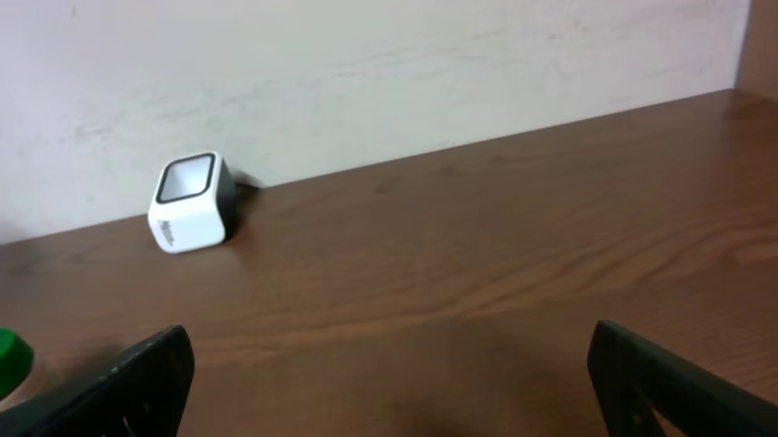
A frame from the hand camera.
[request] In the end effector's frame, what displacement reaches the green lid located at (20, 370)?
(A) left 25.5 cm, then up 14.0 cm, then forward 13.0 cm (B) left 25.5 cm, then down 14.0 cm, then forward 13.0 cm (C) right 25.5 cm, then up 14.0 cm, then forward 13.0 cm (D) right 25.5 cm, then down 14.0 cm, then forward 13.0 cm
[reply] (B)
